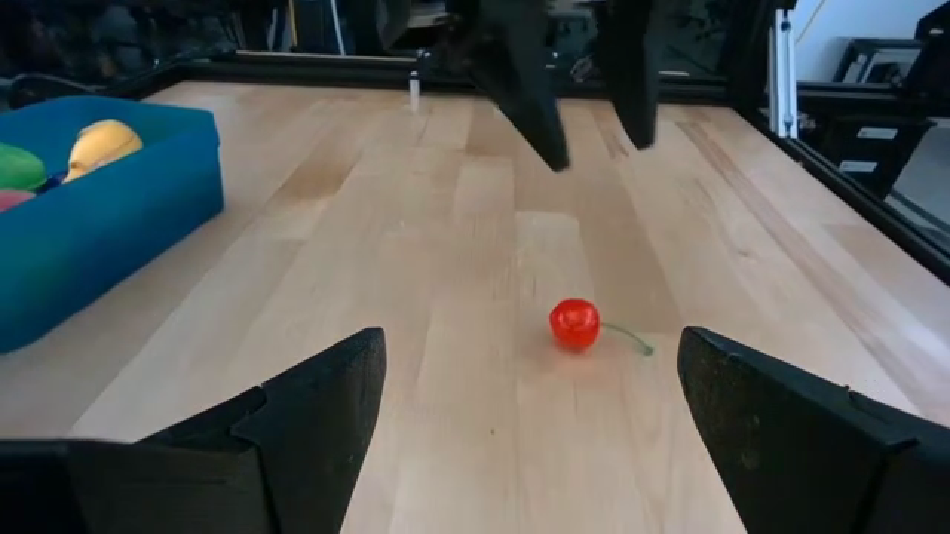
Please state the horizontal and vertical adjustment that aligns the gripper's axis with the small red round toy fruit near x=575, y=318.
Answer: Right: 1.4in, down: 1.9in.
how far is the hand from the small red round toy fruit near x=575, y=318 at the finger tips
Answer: ~5.3in.
